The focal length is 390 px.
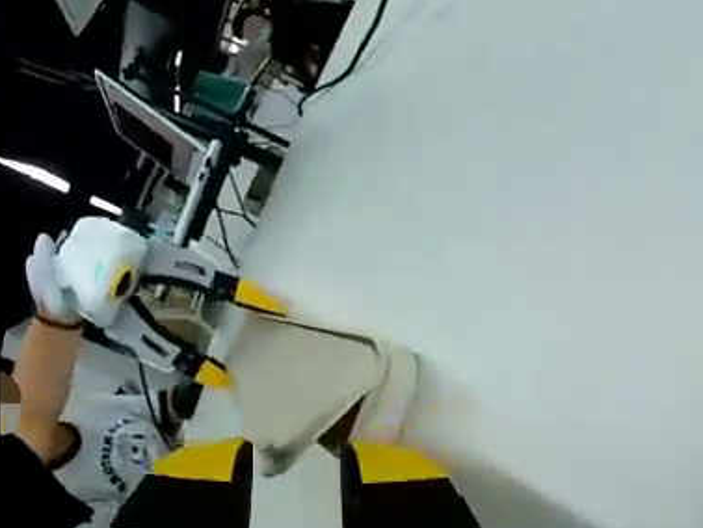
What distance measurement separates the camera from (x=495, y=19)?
0.201m

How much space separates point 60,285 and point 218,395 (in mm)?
251

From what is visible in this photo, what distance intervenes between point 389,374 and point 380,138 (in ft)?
0.683

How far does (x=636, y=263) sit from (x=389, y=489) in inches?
3.50

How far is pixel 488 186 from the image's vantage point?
0.162 meters

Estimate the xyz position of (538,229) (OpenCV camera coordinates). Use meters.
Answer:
(0.067, -0.012, 0.129)

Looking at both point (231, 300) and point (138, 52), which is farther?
point (138, 52)

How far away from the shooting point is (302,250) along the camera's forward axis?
35.9cm

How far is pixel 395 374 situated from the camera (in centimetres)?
14.8

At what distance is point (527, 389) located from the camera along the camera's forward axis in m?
0.107

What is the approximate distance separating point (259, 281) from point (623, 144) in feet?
1.363

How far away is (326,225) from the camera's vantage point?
1.068ft

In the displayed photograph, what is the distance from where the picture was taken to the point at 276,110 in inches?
76.44

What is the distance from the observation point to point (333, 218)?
32.0 cm

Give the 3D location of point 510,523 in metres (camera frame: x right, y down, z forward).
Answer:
(0.048, 0.073, 0.087)

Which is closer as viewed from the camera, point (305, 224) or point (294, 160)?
point (305, 224)

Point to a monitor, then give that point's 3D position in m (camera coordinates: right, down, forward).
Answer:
(162, 132), at (-0.323, -0.232, 0.597)

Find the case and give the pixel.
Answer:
[304,374]

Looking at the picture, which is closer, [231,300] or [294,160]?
[231,300]
